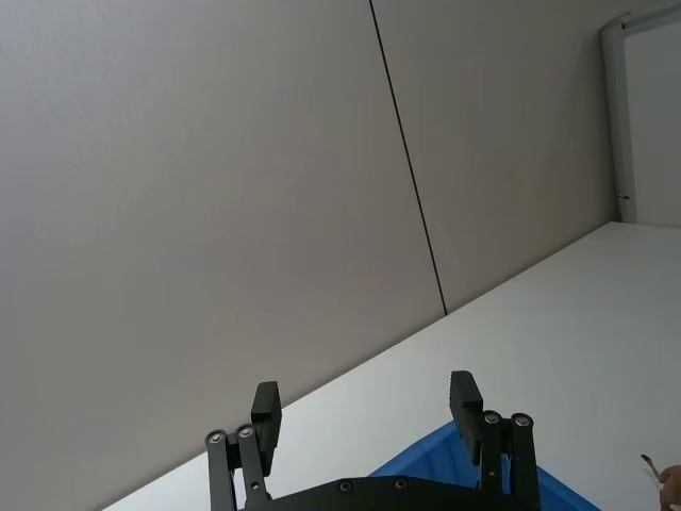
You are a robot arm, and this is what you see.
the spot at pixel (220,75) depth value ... 47.5 centimeters
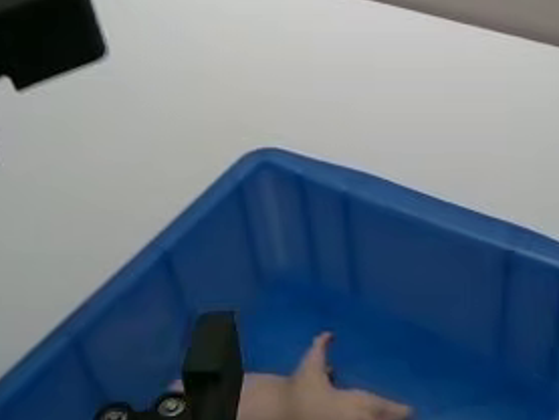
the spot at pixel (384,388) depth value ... 34.2 centimeters
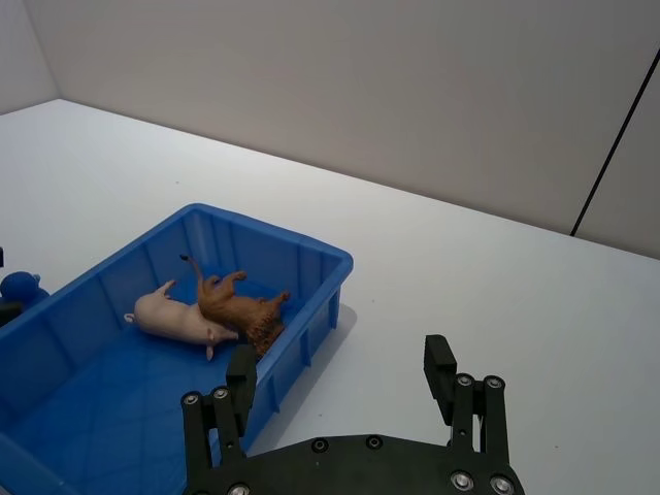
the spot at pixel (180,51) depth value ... 62.0 centimeters
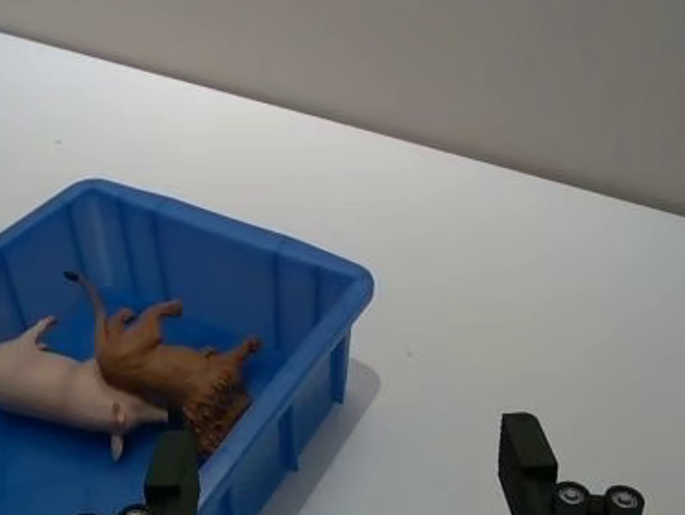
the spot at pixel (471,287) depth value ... 44.6 centimeters
